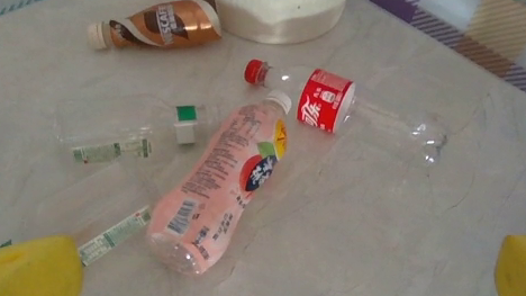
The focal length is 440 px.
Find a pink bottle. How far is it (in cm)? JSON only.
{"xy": [218, 187], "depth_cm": 38.5}
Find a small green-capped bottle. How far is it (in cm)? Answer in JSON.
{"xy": [123, 144], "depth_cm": 42.7}
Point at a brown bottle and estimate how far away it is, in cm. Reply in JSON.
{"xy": [156, 24], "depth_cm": 54.4}
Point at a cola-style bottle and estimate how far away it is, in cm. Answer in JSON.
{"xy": [353, 108], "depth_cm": 53.6}
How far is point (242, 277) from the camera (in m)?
0.393
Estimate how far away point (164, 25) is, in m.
0.544
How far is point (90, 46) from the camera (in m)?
0.568
